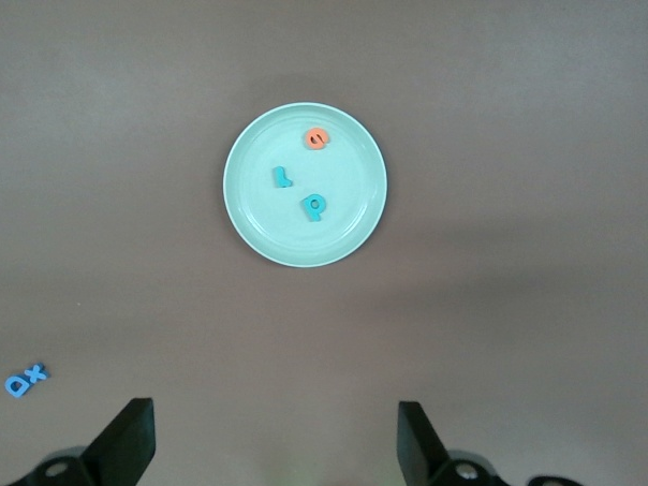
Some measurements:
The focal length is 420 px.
Question: Can you tell me the distance from the gripper's fingers to the green plate at (x=271, y=224) in centimeters? No need to be exact. Leave out the unit.
Answer: 39

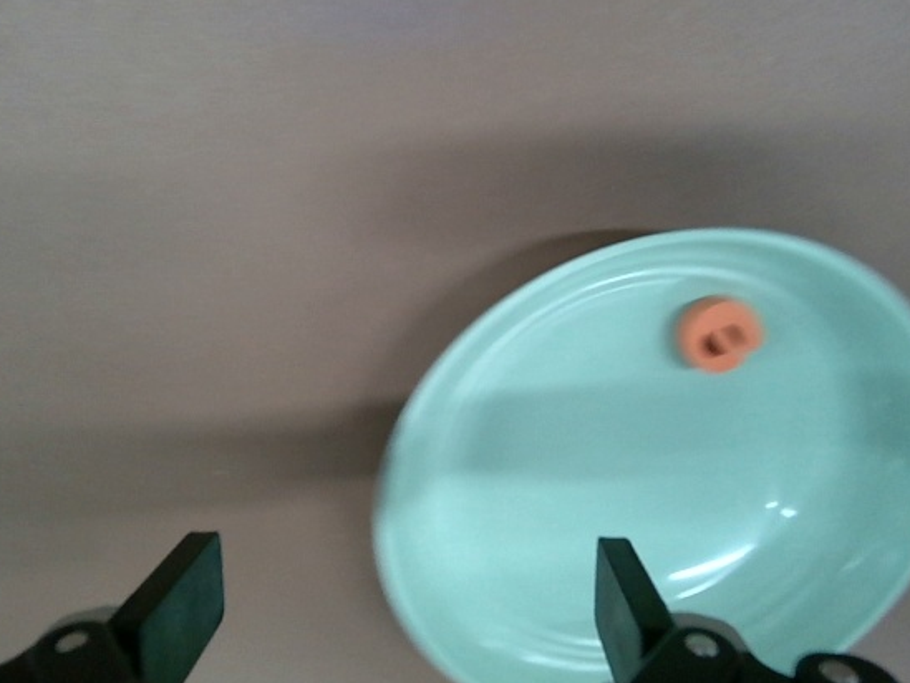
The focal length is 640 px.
Question: Can you tell me the distance from the gripper's fingers to the green plate at (x=634, y=463) in centimeters? No need to be exact. Leave out the unit.
Answer: 10

